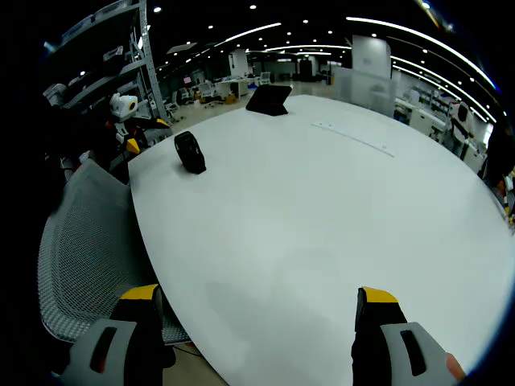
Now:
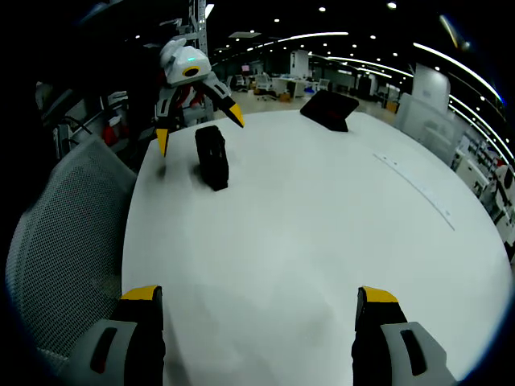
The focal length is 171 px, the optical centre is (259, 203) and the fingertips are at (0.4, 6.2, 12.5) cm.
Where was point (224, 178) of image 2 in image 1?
[202, 166]
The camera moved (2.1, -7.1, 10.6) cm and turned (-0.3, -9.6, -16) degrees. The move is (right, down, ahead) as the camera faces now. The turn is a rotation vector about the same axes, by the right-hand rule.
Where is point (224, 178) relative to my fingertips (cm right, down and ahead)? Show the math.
Match in image 1: (202, 166)
Lens distortion: too large to triangulate
Depth by eye ≈ 27.2 cm
Right of the camera ≈ -5.8 cm
Down from the camera ≈ -4.2 cm
From the fingertips = (right, down, depth) - fingertips = (-5.8, -4.2, 27.2) - (0.4, 6.2, 12.5) = (-6.2, -10.4, 14.7) cm
Would the fingertips close on that exact spot? no
